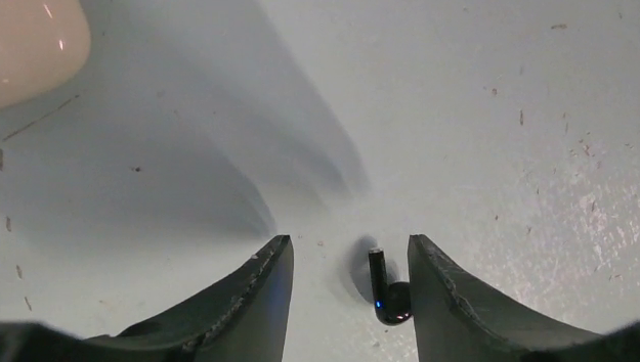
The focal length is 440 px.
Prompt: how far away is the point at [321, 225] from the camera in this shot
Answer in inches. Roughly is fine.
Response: 6in.

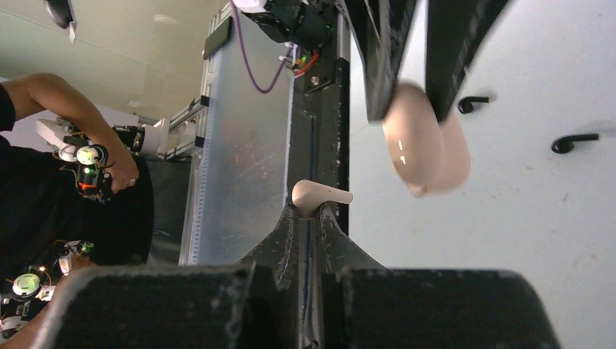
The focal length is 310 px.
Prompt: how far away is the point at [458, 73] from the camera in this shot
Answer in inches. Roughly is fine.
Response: 5in.

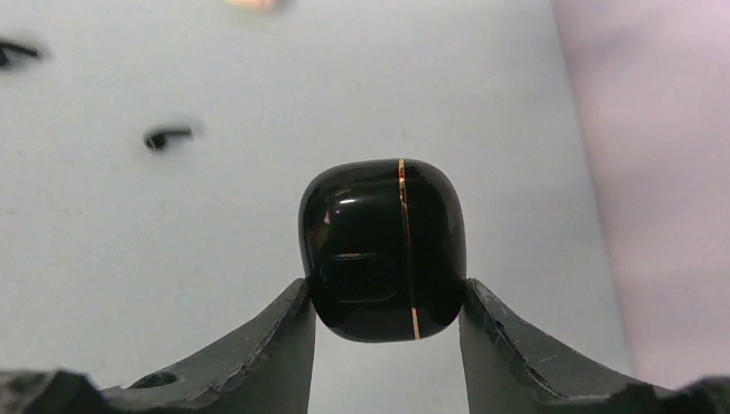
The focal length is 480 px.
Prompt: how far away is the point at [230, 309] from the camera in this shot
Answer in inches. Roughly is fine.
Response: 14in.

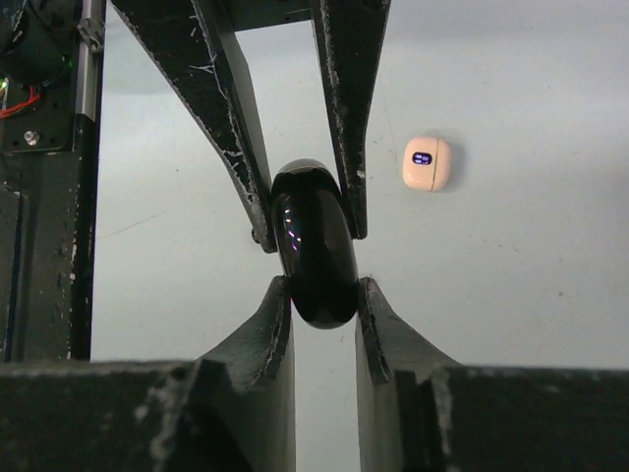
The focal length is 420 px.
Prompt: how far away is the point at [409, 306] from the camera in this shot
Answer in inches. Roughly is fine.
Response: 16in.

